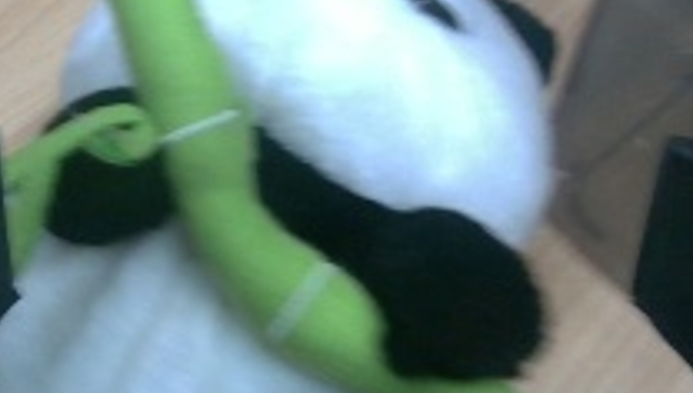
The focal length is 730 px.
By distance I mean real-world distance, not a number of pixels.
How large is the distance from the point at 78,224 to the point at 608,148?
0.520ft

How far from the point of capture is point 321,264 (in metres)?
0.136

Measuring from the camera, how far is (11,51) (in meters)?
0.285

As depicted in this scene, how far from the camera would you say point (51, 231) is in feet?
0.462

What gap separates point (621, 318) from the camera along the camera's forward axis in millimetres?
256

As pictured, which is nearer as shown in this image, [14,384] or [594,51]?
[14,384]

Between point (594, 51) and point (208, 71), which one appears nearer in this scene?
point (208, 71)

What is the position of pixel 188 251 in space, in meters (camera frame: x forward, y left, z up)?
(0.140, 0.031, -0.011)

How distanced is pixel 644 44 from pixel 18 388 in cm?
17.1

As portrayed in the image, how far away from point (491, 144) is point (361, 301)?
0.184ft

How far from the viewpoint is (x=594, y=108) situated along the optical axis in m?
0.221

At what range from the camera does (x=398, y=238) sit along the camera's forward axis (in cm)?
14.2

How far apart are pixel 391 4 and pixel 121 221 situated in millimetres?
76

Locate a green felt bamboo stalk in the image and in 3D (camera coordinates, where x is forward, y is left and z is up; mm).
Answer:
[251, 228], at (135, 18, -6)

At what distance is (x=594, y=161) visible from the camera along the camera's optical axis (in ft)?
0.772

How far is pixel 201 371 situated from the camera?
13.3 cm

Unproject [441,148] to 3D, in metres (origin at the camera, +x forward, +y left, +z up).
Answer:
(0.161, -0.020, 0.011)

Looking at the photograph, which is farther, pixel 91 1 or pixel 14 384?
pixel 91 1
